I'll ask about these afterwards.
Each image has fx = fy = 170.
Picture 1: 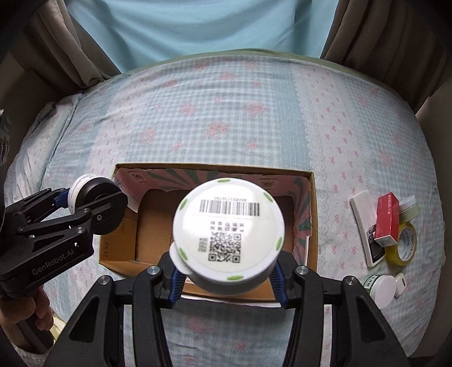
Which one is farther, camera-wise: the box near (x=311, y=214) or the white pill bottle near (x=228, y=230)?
box
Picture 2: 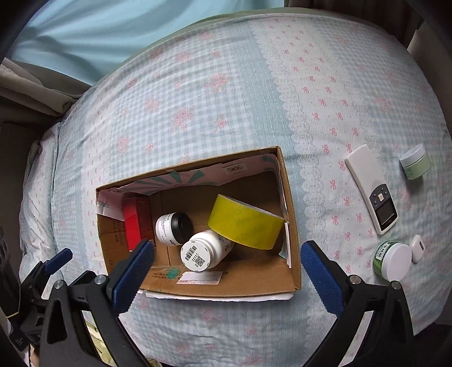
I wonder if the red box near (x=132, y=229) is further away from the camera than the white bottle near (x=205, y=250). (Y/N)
Y
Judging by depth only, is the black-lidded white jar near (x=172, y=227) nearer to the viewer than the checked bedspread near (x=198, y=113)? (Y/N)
Y
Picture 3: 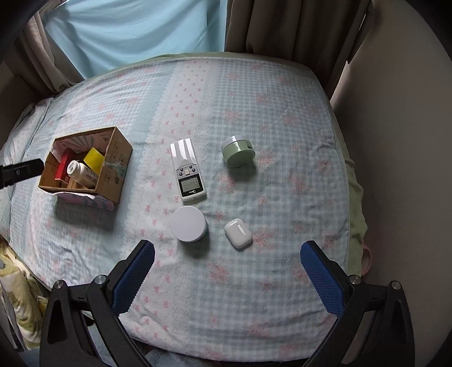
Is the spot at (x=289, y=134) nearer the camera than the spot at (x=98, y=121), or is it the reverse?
spot at (x=289, y=134)
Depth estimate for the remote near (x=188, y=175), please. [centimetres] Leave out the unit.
37.6
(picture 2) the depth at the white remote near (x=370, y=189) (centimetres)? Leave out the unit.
21.6
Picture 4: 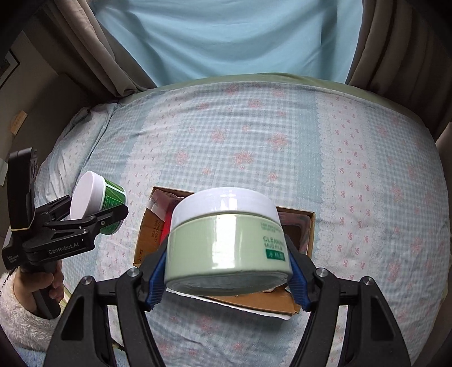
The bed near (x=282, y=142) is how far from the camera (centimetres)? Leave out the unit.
40.6
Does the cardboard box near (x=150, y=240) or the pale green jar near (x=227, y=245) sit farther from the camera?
cardboard box
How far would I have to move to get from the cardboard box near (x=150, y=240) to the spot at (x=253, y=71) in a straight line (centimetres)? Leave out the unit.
85.8
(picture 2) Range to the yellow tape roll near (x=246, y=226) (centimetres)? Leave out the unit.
18.7
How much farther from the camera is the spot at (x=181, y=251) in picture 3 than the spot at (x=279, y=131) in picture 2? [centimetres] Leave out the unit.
6.2
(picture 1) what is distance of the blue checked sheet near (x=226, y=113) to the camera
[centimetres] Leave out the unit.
36.5
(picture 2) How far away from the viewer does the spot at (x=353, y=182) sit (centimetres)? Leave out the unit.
22.8
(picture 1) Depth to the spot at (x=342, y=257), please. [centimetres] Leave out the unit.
24.3
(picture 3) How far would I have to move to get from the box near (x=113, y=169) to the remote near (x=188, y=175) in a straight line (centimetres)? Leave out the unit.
18.3
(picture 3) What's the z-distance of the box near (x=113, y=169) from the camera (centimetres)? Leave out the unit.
33.9
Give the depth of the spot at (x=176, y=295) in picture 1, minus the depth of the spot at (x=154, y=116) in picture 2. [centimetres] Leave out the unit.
-28.4
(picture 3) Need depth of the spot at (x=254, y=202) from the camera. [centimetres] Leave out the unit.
35.6
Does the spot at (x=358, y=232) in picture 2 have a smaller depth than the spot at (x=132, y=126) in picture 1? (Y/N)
Y
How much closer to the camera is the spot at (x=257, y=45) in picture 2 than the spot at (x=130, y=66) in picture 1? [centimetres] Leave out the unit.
38.7
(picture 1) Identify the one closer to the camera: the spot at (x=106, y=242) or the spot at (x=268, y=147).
spot at (x=106, y=242)
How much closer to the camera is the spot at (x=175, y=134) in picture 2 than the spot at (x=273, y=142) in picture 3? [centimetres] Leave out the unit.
6.5
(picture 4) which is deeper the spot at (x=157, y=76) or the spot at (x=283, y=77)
spot at (x=157, y=76)
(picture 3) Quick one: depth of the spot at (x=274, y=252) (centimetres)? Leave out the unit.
31.8
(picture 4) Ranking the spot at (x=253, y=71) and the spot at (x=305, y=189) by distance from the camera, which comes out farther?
spot at (x=253, y=71)
